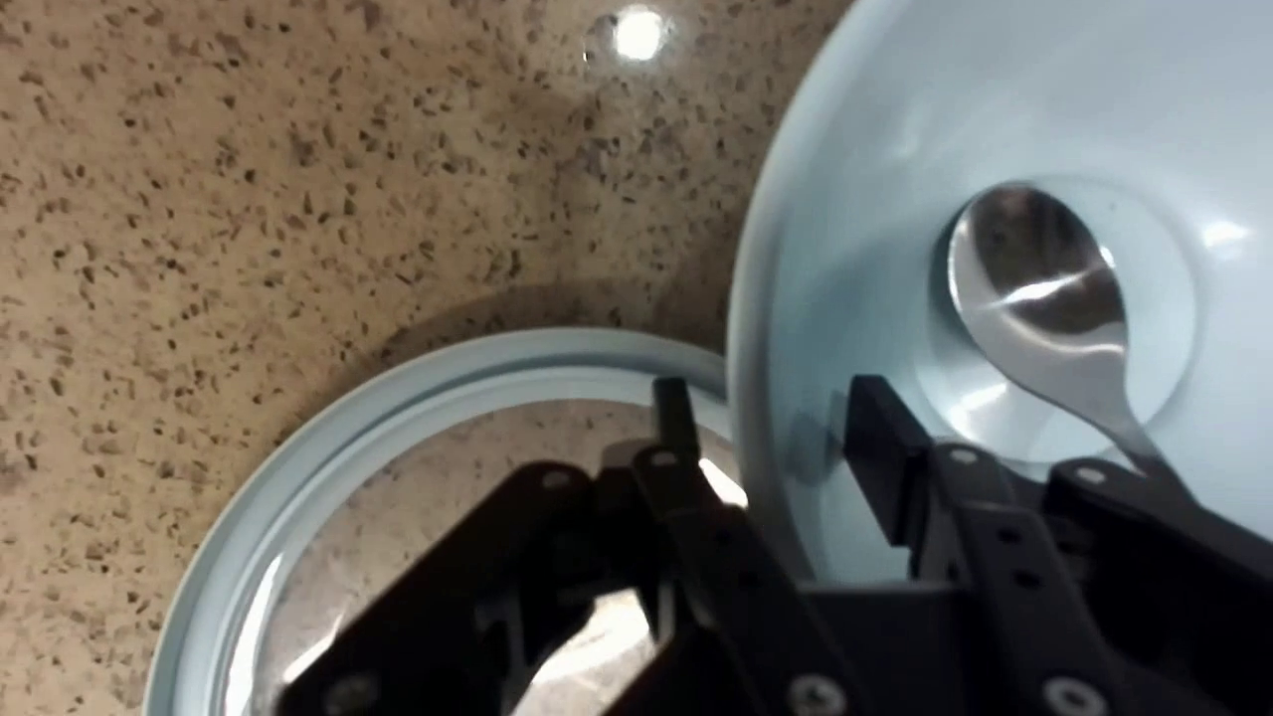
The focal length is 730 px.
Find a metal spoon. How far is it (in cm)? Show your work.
Pixel: (1044, 289)
Edges: (984, 356), (1125, 316)
Size in the image = sqrt((1125 - 984)^2 + (356 - 316)^2) = 147 px
Physical size: about 3.7 cm
Distance from the camera = focal length * physical size / size in the image = 730 * 3.7 / 147 = 18.4 cm
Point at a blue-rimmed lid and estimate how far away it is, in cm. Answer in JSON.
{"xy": [214, 577], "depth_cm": 17.1}
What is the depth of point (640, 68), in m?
0.185
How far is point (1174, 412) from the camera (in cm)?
19.0
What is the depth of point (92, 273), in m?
0.168
